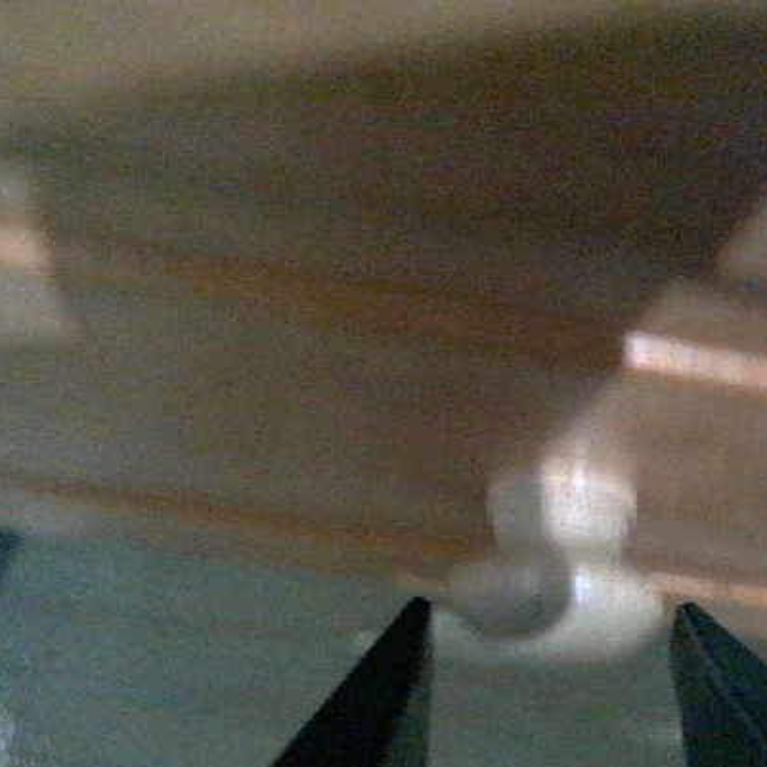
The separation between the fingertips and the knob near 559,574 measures 1.3 cm.
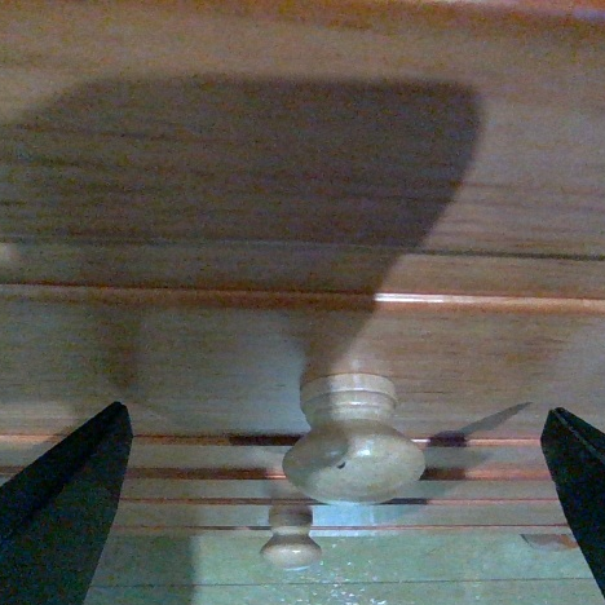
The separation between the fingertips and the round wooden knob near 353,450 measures 2.1 cm.
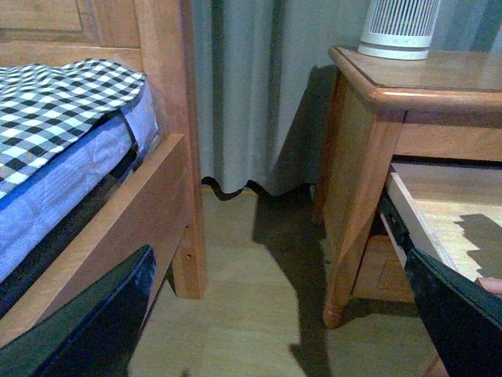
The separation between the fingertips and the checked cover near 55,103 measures 28.3 cm.
